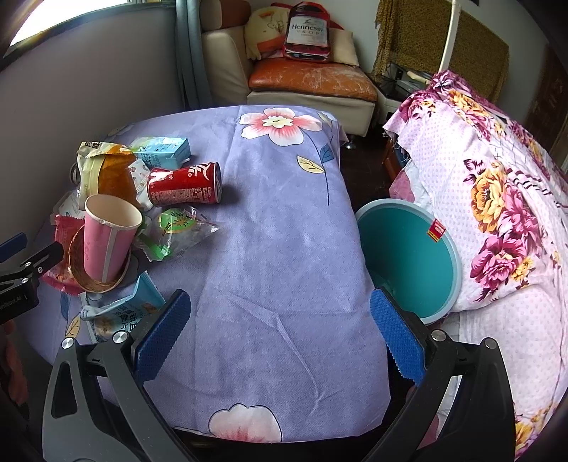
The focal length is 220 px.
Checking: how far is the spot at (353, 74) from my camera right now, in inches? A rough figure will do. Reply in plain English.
The distance from the camera to the spot at (353, 74) is 35 inches.

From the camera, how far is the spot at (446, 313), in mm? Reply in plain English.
The z-distance from the camera to the spot at (446, 313) is 246 millimetres.

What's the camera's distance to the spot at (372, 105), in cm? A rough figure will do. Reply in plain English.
From the lens, the spot at (372, 105) is about 88 centimetres away.

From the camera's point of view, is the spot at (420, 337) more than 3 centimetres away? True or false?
True

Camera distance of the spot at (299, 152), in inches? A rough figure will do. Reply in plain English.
The camera sees the spot at (299, 152) at a depth of 13 inches.

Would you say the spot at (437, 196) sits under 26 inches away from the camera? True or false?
True

